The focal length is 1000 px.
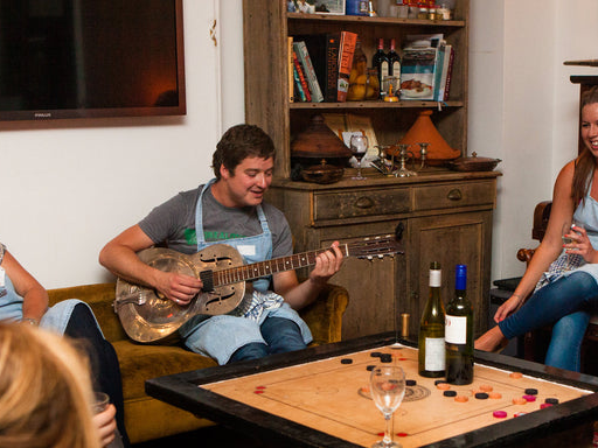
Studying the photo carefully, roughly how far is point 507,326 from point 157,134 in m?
1.58

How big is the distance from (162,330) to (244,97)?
1.27m

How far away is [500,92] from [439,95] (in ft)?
1.25

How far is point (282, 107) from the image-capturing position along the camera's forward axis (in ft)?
13.3

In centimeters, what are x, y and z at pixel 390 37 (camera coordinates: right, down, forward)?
(44, -88, 476)

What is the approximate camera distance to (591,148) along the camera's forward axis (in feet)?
12.1

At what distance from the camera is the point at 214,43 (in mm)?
4150

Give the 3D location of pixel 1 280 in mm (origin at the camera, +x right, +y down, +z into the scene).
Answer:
(-948, 182, 3206)

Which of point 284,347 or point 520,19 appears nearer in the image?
point 284,347

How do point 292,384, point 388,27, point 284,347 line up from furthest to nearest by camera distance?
point 388,27, point 284,347, point 292,384

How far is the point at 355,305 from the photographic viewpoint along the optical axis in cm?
411

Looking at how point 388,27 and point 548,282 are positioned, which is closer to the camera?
point 548,282

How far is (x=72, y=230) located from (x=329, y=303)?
106cm

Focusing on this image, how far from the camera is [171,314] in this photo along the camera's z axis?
11.2 feet

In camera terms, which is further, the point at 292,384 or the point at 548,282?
the point at 548,282

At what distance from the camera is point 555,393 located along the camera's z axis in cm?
241

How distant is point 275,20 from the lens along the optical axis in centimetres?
403

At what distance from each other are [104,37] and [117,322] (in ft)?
3.57

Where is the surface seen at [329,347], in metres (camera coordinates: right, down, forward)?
(0.09, 0.36, 2.92)

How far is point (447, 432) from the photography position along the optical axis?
2126 mm

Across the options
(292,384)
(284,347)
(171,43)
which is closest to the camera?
(292,384)

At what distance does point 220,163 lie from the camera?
355 cm

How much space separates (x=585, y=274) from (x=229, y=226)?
1280mm
